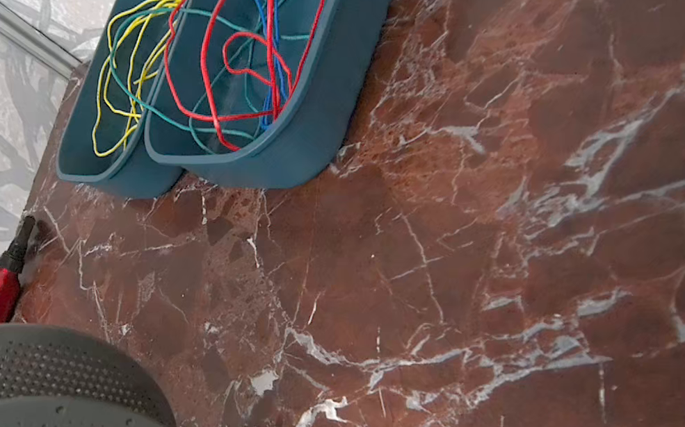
[request] Along the optical axis, what's the offset from the spot at (583,96) to the spot at (390,160)? [inches]
[reply] roughly 1.7 inches
[request] Am I right that the spot at (449,128) is closer to the camera than the spot at (655,401), or not? (yes/no)
[reply] no
[request] what depth is the spot at (167,34) at
[inches]
[reply] roughly 20.2 inches
[request] Please tell me the depth of the spot at (447,380) as seen from the camera. [inches]
[reply] roughly 9.4 inches
